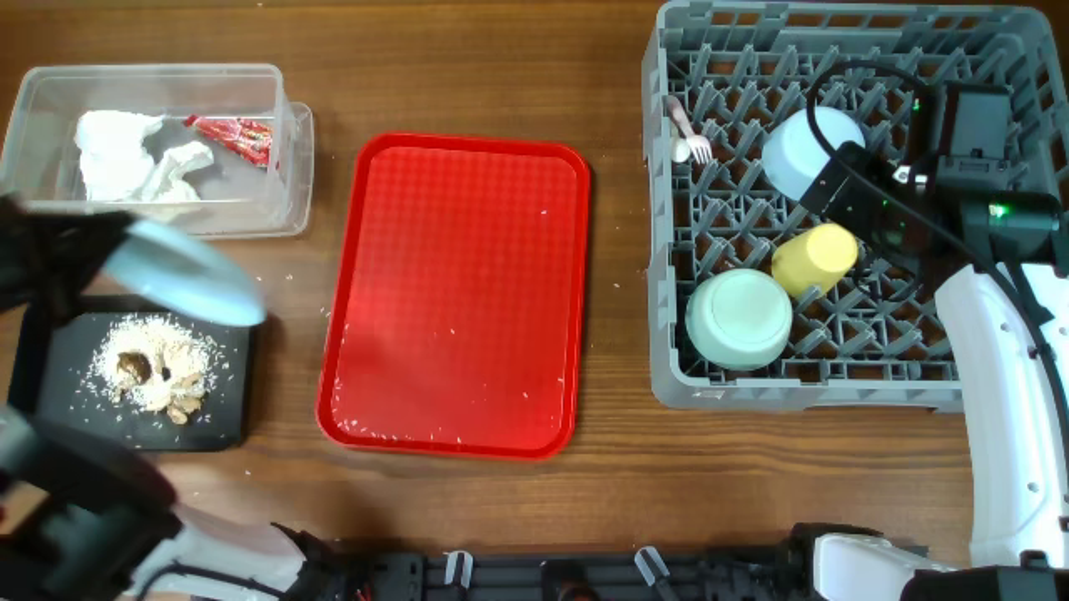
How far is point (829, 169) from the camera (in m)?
0.672
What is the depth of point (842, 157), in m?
0.669
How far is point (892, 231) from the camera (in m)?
0.582
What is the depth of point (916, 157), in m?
0.554
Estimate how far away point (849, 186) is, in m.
0.653
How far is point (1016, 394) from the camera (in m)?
0.429
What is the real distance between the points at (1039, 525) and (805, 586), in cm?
33.0
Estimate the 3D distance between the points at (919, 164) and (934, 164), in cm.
2.4
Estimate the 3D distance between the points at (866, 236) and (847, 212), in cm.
2.6
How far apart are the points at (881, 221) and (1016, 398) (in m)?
0.218
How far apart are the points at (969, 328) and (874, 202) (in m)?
0.197
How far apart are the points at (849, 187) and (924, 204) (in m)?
0.152
